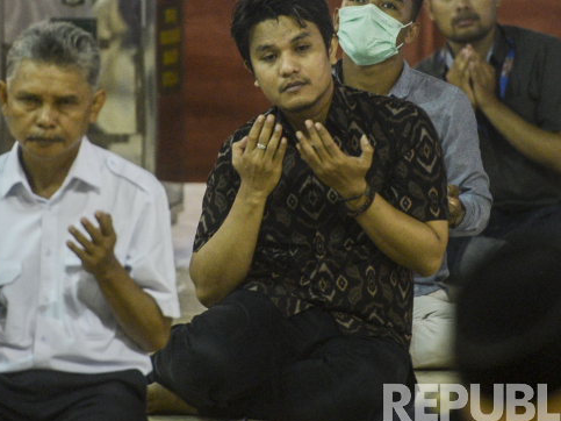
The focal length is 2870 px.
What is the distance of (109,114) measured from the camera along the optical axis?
12.7 m

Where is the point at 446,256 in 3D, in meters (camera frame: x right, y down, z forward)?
(0.53, 0.15, 9.17)

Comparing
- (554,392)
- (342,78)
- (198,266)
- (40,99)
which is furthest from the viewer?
(342,78)

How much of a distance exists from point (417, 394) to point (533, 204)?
2399 millimetres

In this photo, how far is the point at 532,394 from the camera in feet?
9.26

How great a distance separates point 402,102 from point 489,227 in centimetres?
268

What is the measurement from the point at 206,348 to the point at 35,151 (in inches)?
45.6

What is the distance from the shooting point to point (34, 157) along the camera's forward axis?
602cm

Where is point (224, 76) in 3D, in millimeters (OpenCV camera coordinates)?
(-263, -634, 13553)

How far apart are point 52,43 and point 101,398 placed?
2.46 ft

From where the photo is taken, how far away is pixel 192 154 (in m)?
13.6

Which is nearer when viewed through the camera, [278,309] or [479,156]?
[278,309]

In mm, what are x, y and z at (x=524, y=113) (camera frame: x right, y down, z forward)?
(836, -333, 9823)

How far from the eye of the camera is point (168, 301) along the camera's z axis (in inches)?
232

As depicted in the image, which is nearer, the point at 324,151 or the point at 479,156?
the point at 324,151

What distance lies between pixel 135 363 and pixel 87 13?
21.3 feet

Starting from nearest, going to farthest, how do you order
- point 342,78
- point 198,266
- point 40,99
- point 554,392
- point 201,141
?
point 554,392 → point 40,99 → point 198,266 → point 342,78 → point 201,141

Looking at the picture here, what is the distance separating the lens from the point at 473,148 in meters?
8.44

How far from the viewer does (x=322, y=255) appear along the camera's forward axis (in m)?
7.15

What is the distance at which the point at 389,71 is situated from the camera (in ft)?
27.5

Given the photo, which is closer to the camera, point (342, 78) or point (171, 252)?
point (171, 252)

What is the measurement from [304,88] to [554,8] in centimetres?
636

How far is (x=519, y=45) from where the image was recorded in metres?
9.94
